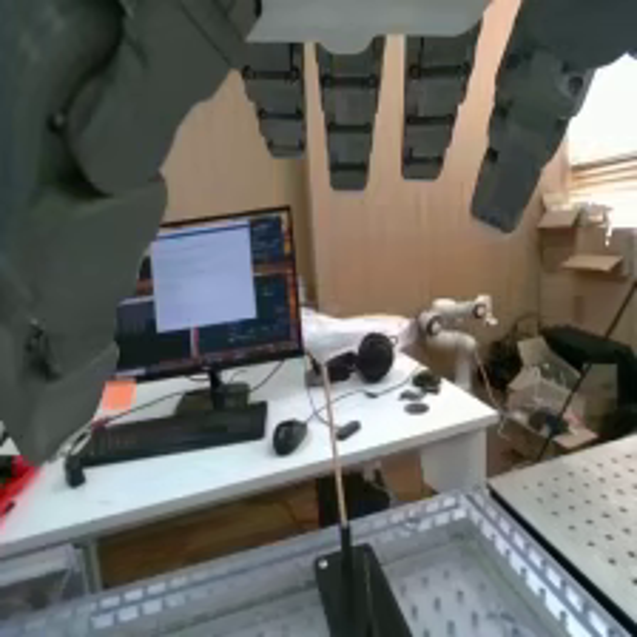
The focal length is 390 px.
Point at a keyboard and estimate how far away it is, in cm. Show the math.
Location: (194, 430)
Opposite edges: (80, 449), (265, 419)
Size in the image = sqrt((265 - 80)**2 + (449 - 419)**2) = 187 px
Physical size ~ 43.3 cm
Distance = focal length * physical size / size in the image = 390 * 43.3 / 187 = 90.3 cm
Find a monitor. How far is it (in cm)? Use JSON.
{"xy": [214, 294], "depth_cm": 106.9}
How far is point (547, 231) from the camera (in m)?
3.028
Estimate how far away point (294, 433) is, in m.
0.822
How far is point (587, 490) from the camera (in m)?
0.496
